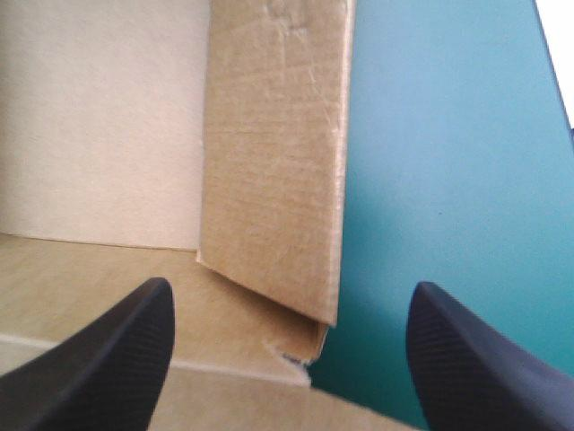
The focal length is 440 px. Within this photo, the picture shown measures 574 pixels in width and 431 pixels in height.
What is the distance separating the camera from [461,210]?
249mm

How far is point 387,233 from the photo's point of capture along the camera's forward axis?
0.254m

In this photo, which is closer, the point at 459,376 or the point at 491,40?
the point at 459,376

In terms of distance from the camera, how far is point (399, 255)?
25.5cm

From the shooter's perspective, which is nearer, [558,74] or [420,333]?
[420,333]

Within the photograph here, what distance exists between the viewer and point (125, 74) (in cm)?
26.0

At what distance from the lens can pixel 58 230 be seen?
10.80 inches

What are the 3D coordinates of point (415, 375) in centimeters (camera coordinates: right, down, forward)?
(3.3, 4.7, 11.5)

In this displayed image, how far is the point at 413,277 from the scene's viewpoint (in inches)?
10.02

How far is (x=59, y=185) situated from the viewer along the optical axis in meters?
0.272

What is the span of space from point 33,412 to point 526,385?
0.247 ft

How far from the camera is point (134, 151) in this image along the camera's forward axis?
265 millimetres

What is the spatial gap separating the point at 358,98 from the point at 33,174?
0.200 m

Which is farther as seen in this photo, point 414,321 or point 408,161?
point 408,161

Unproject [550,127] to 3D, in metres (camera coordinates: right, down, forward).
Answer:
(0.143, -0.036, 0.241)

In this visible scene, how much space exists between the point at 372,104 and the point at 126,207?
0.517ft

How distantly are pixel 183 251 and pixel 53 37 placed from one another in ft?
0.483
